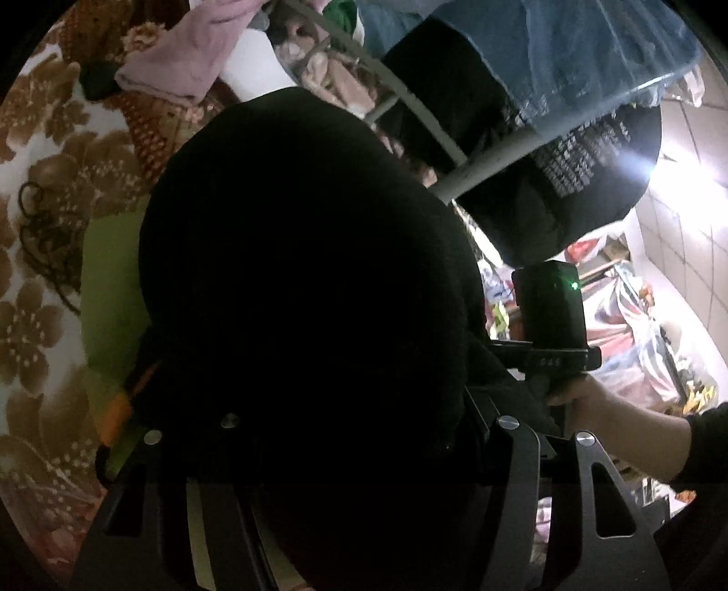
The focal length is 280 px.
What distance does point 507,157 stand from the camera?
1.456ft

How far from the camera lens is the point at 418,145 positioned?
522 mm

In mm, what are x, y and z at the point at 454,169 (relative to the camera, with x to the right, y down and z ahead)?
(174, -267, 506)

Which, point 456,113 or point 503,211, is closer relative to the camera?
point 456,113

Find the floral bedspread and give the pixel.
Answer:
(41,282)

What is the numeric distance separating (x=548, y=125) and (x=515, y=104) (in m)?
0.087

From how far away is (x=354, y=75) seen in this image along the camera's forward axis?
16.75 inches

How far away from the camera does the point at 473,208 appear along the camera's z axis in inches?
25.61

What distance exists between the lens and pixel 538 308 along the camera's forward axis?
0.867 feet

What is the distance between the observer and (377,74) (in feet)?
1.365

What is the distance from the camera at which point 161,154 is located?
0.236 m

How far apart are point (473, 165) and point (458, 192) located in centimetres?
6.8

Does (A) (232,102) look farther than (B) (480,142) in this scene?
No

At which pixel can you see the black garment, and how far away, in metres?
(300,282), 0.096 metres

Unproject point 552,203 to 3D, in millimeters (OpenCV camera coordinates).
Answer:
(407, -214, 496)

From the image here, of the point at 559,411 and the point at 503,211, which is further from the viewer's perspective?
the point at 503,211

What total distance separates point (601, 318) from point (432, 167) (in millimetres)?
2478

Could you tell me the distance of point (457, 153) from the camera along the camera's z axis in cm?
47.9

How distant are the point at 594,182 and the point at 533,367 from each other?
1.699ft
